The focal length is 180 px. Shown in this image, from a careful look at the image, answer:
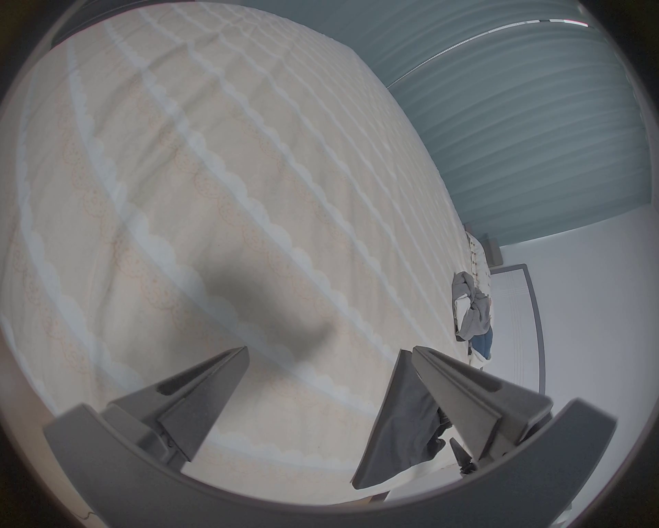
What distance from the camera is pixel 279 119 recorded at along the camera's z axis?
0.173m

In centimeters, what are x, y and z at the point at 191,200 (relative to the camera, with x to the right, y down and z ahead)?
(-10.0, -4.6, 10.6)

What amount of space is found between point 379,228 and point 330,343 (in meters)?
0.178

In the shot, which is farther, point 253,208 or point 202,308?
point 253,208

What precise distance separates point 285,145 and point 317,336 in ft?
0.661

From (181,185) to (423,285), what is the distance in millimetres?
395

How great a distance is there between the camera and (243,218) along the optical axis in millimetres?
132

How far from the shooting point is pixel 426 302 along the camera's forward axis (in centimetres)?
33.5

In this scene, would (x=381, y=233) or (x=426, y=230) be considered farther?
(x=426, y=230)

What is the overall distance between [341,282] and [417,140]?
0.977 meters

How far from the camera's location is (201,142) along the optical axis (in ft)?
0.372

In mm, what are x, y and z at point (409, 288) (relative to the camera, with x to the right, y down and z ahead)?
(141, 44, 293)

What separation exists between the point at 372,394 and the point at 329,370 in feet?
0.282

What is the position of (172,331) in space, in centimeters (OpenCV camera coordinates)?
(-9.7, 4.2, 8.4)

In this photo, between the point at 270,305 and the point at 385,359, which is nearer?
the point at 270,305

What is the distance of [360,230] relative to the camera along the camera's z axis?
9.01 inches

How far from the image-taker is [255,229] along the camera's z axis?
0.137m

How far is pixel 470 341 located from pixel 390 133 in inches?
34.58

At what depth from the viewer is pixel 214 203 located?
118mm

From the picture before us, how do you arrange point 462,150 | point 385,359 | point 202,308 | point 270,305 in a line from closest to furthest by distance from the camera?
point 202,308, point 270,305, point 385,359, point 462,150

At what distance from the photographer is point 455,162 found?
1.065 m

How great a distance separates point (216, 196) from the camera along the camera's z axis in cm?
11.9

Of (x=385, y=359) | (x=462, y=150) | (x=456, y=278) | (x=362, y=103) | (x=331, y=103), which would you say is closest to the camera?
(x=385, y=359)
